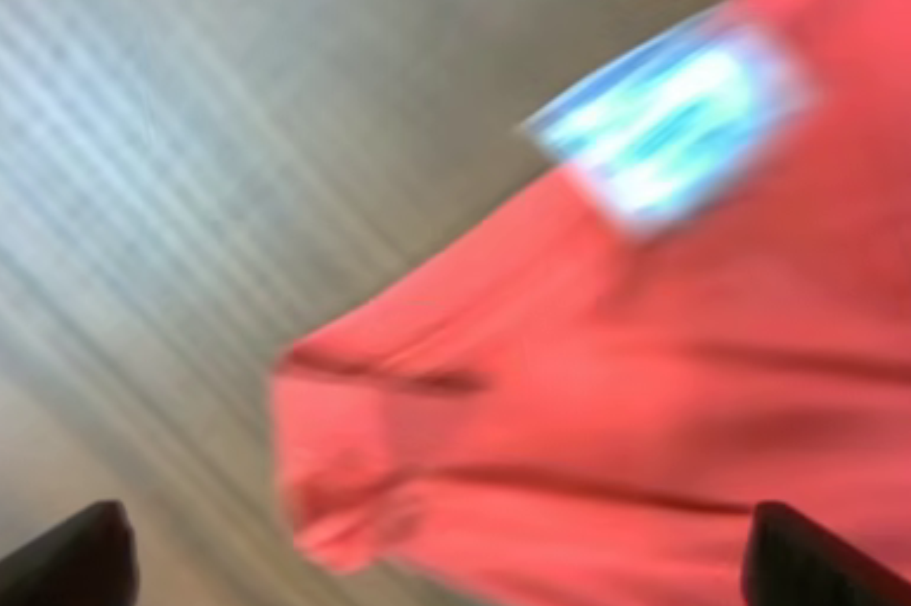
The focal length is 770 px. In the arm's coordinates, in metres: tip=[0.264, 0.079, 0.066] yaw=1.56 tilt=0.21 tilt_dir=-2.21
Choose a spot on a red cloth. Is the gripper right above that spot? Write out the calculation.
Red cloth: at (895, 351)
Spot straight below the gripper: (502, 311)
Error right in the image ≈ 0.081 m
Error up in the image ≈ -0.003 m
Image right, in the arm's axes = (cos(yaw), sin(yaw)) = (cos(1.56), sin(1.56)) = (0.011, 1.000)
Image up, in the arm's axes = (-sin(yaw), cos(yaw)) = (-1.000, 0.011)
Move = error right × image right + error up × image up = 0.081 × (0.011, 1.000) + (-0.003) × (-1.000, 0.011) = (0.004, 0.081) m
Target = tip + move = (0.264, 0.079) + (0.004, 0.081) = (0.268, 0.160) m
Distance to move = √(0.004² + 0.081²) = 0.081 m
Lined up (within 0.02 m)? 0.081 ≥ 0.02, so no
